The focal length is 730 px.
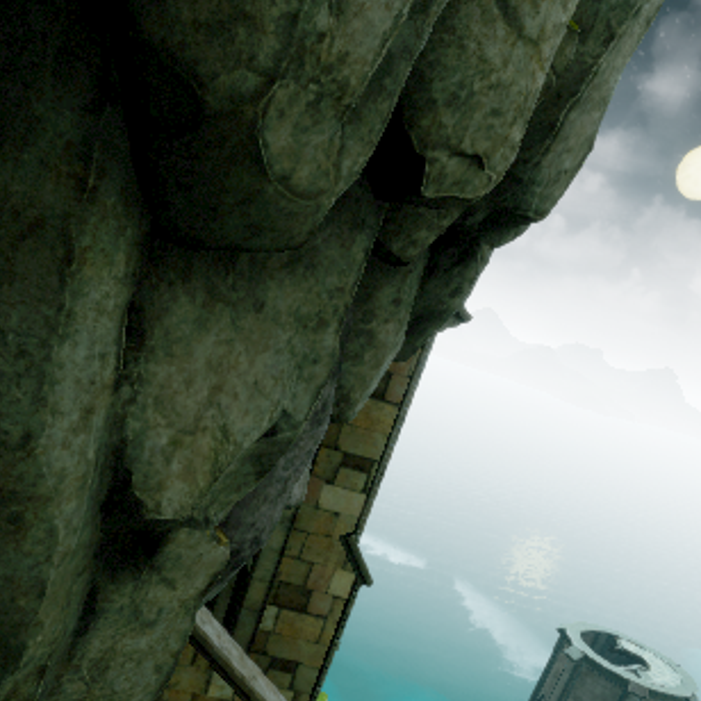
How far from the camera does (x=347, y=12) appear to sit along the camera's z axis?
13.4ft

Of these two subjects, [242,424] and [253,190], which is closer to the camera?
[253,190]

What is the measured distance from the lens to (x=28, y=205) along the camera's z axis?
4.15 m

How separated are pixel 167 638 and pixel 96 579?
1.16 m

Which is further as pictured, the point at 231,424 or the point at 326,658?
the point at 326,658

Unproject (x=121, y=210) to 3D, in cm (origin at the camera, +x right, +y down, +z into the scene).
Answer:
(-139, -81, 450)

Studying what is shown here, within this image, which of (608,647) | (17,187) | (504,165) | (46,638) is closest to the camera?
(17,187)

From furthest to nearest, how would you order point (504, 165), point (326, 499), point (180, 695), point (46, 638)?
point (326, 499)
point (180, 695)
point (504, 165)
point (46, 638)

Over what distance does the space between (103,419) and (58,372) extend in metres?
0.56

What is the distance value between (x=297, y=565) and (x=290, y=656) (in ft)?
7.93

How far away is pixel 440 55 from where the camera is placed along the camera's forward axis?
5.43 meters

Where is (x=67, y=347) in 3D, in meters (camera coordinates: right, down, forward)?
(-1.75, -0.01, 4.40)

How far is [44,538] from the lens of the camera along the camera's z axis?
4.66 metres

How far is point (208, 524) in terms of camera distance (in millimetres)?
6199

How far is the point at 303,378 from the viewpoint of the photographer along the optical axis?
20.6 ft

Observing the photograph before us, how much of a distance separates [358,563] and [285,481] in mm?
8684

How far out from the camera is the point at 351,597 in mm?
16529

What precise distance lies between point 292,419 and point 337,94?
283cm

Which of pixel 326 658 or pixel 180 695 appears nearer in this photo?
pixel 180 695

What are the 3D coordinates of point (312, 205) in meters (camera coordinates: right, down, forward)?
(-0.26, -0.86, 4.85)

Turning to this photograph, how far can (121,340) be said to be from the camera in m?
4.75

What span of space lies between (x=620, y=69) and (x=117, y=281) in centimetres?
601

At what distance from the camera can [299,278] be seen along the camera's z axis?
6.00 meters
